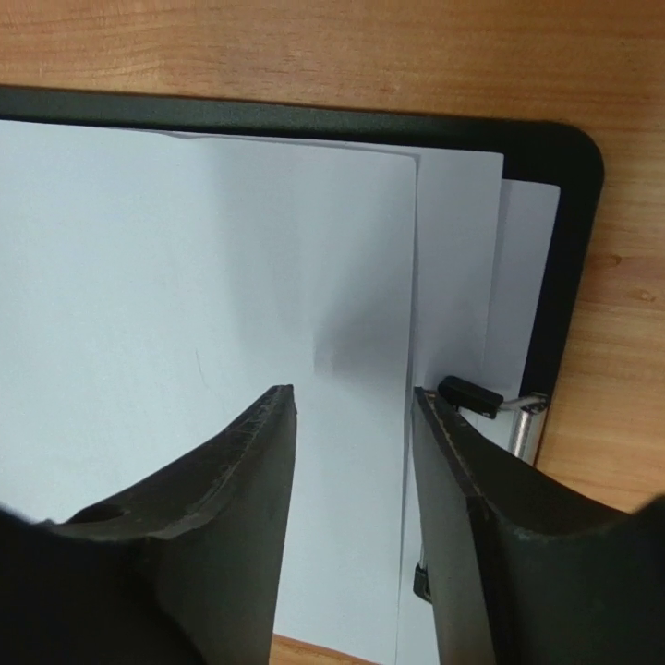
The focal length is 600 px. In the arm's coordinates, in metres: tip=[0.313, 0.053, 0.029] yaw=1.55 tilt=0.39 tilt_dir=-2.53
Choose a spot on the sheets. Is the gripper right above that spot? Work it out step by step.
Sheets: at (79, 278)
Where the gripper would land: (368, 366)
Offset right in the image ≈ -0.085 m
Offset up in the image ≈ 0.016 m
Image right, in the arm's axes = (cos(yaw), sin(yaw)) = (cos(1.55), sin(1.55)) = (0.021, 1.000)
Image up, in the arm's axes = (-sin(yaw), cos(yaw)) = (-1.000, 0.021)
Move = offset right × image right + offset up × image up = -0.085 × (0.021, 1.000) + 0.016 × (-1.000, 0.021) = (-0.018, -0.085) m
Target = tip + move = (0.313, 0.053) + (-0.018, -0.085) = (0.295, -0.032) m
Distance to move = √((-0.018)² + (-0.085)²) = 0.087 m
Lined up (within 0.02 m)? 0.087 ≥ 0.02, so no
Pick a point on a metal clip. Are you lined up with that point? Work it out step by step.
Metal clip: at (496, 405)
Where the gripper would land: (368, 366)
Offset right in the image ≈ 0.034 m
Offset up in the image ≈ -0.003 m
Image right, in the arm's axes = (cos(yaw), sin(yaw)) = (cos(1.55), sin(1.55)) = (0.021, 1.000)
Image up, in the arm's axes = (-sin(yaw), cos(yaw)) = (-1.000, 0.021)
Move = offset right × image right + offset up × image up = 0.034 × (0.021, 1.000) + (-0.003) × (-1.000, 0.021) = (0.004, 0.034) m
Target = tip + move = (0.313, 0.053) + (0.004, 0.034) = (0.317, 0.087) m
Distance to move = √(0.004² + 0.034²) = 0.034 m
Lined up (within 0.02 m)? 0.034 ≥ 0.02, so no
